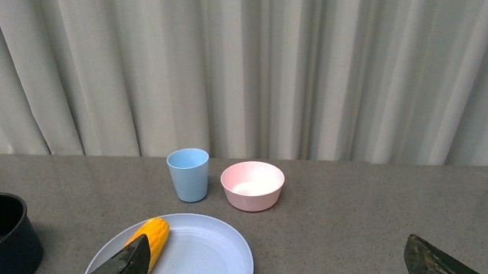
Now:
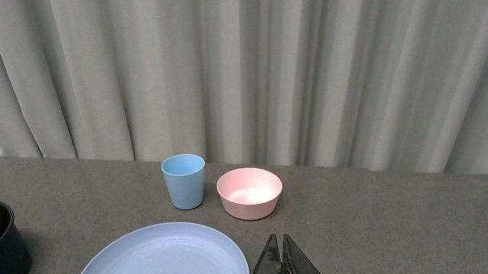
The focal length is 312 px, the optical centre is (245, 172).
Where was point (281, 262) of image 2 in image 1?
on the gripper
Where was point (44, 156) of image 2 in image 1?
[52, 152]
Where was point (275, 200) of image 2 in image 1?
[278, 192]
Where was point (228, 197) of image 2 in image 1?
[232, 189]
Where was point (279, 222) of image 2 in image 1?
[282, 213]
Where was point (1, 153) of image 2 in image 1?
[10, 151]
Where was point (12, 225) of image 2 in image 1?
[25, 216]
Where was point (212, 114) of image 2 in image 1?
[215, 109]
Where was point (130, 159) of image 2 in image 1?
[136, 154]
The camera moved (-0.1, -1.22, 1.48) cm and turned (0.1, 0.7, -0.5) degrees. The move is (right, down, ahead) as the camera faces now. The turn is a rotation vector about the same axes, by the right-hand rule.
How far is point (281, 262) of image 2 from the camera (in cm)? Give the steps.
In image 1: it moves with the camera, so can't triangulate
Depth ≈ 8.4 cm
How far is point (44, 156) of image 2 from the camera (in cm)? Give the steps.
In image 1: (52, 152)
Lens distortion: small
With the camera's turn undone = (52, 152) rotated by (-0.1, -0.7, 0.5) degrees = (47, 151)
Shift in y = 151 - 156 = -5 px, too small to triangulate
Depth ≈ 75.3 cm
